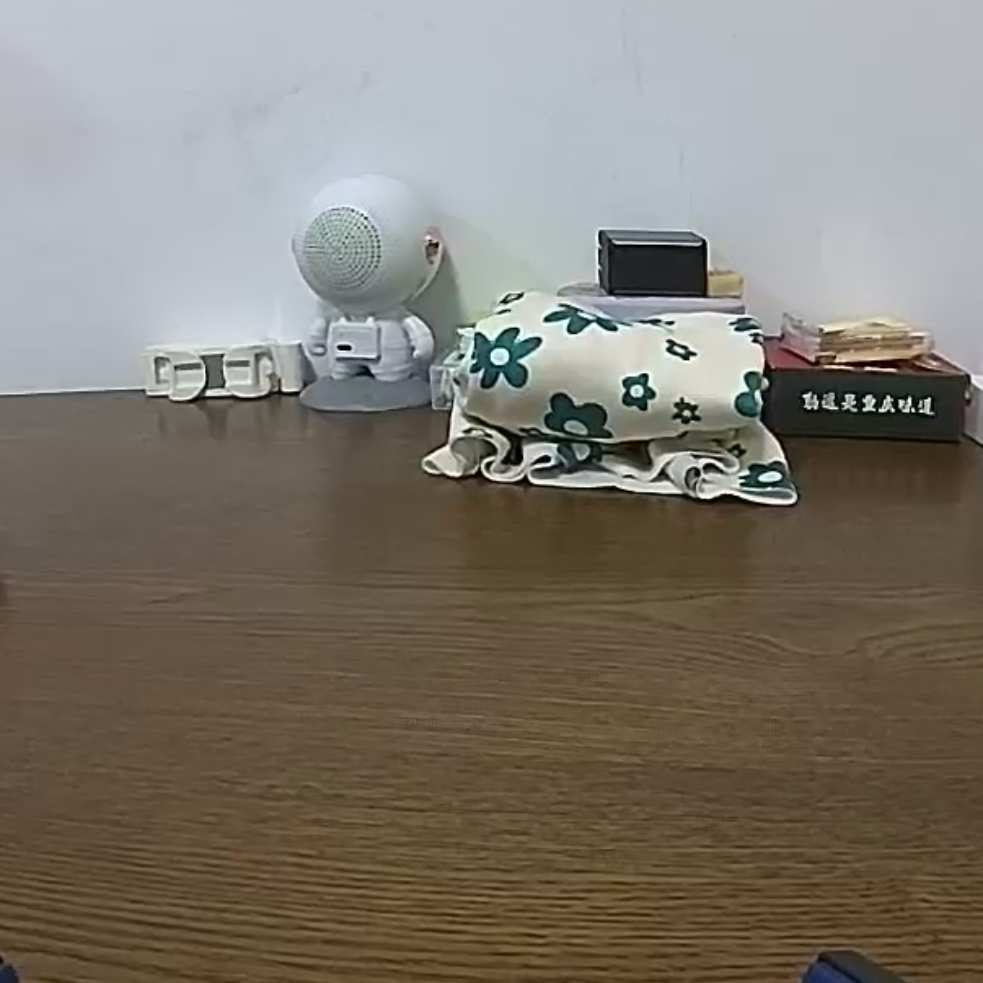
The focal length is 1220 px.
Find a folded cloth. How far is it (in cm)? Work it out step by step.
Pixel: (620, 393)
Edges: (449, 380), (764, 408)
Span in the image = sqrt((764 - 449)^2 + (408 - 380)^2) = 316 px
Physical span ≈ 13.5 cm
Distance from the camera = focal length * physical span / span in the image = 1220 * 13.5 / 316 = 52.1 cm
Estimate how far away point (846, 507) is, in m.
0.487
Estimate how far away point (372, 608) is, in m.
0.404
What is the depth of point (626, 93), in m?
0.645
